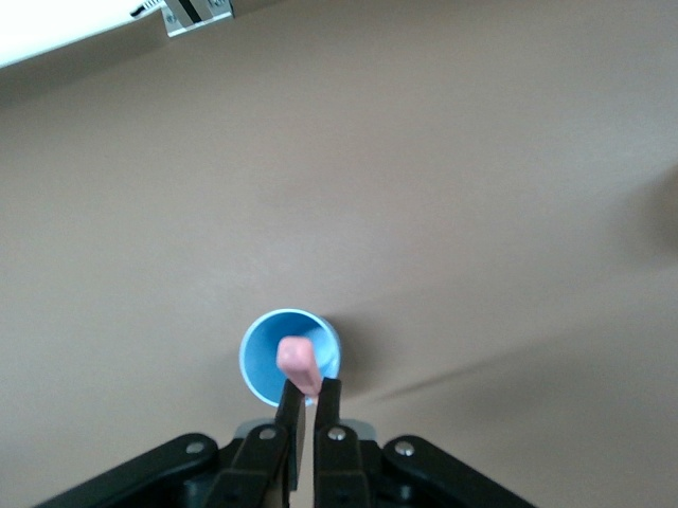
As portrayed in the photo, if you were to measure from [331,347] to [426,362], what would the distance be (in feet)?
0.326

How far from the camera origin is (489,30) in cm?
45.1

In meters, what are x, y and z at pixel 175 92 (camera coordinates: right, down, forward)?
(-0.196, -0.192, 0.480)

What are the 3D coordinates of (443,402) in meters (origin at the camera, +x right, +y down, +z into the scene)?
(0.102, 0.148, 0.411)

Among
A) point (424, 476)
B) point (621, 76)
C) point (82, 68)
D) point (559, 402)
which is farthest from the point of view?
point (82, 68)

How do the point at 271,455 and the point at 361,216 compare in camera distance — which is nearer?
the point at 271,455

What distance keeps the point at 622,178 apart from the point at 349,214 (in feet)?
0.935

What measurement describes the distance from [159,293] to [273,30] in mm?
331

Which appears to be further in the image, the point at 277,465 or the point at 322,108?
the point at 322,108

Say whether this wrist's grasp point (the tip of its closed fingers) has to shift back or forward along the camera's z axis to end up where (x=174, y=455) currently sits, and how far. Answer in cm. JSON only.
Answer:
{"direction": "back", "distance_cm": 5.8}

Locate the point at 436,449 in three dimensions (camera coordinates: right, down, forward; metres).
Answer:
(0.026, 0.053, 0.111)

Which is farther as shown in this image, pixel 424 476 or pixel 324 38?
pixel 324 38

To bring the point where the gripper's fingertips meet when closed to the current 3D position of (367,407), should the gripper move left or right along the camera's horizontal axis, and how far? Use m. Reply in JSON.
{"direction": "right", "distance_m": 0.037}

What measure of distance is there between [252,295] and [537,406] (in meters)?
0.311

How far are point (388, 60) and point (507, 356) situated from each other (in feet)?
1.127

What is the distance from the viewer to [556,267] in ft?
1.363

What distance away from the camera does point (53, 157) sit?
0.485 metres

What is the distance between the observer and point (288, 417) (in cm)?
13.0

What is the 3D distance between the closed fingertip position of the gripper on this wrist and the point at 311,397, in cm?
1.8

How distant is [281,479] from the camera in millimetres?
110

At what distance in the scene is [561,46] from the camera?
1.448 ft

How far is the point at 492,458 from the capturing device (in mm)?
400

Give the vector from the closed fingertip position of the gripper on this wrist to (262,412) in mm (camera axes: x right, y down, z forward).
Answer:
(-72, 104, 263)

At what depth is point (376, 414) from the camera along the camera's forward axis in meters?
0.416

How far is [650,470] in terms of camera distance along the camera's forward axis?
385 mm

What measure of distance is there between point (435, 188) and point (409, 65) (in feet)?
0.476

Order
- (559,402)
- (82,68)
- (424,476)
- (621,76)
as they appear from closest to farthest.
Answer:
1. (424,476)
2. (559,402)
3. (621,76)
4. (82,68)
